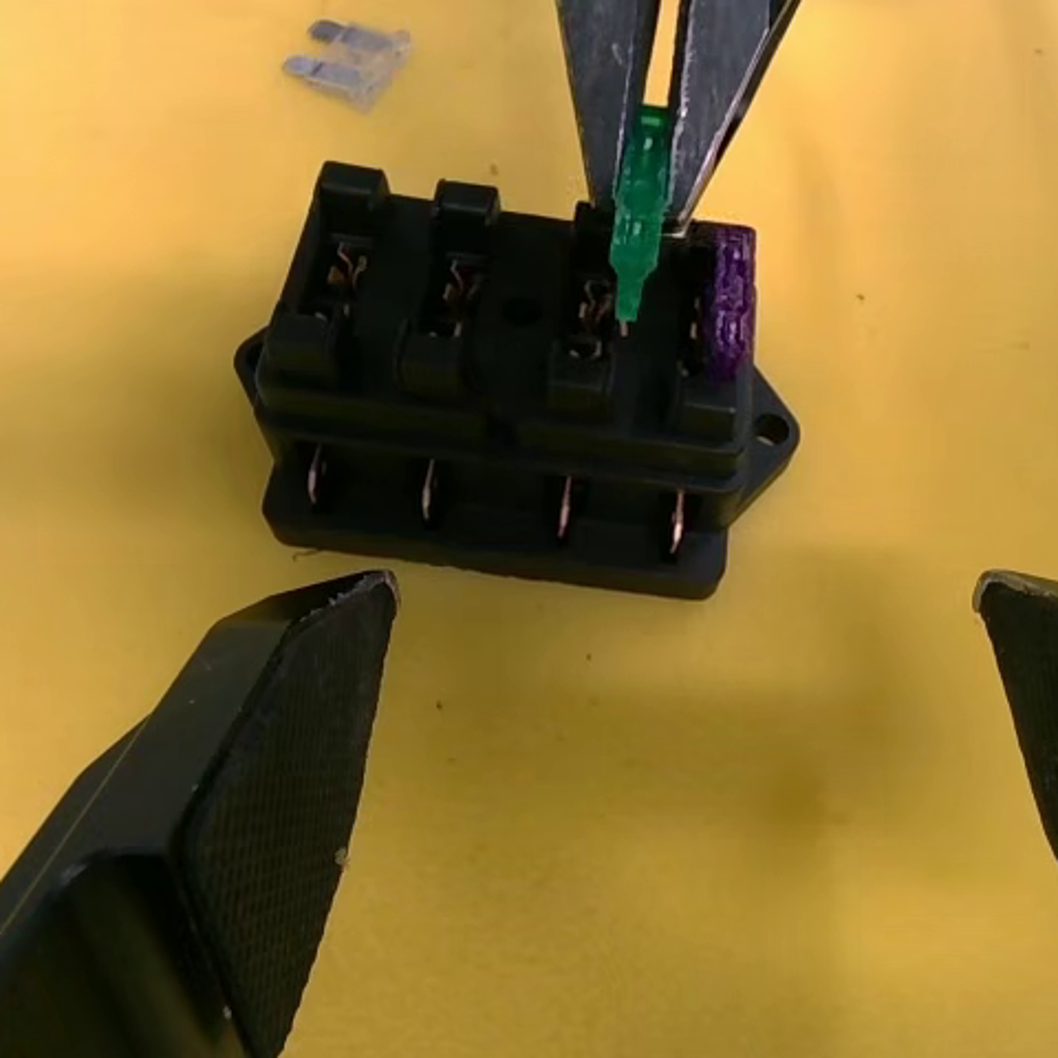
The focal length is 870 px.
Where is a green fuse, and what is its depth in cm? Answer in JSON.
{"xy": [642, 197], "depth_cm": 9.1}
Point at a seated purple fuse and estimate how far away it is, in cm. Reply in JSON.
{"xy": [726, 298], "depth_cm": 10.7}
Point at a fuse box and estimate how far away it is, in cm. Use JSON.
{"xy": [514, 408], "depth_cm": 10.6}
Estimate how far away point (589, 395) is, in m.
0.10
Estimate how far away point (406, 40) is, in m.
0.17
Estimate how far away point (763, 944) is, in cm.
11.0
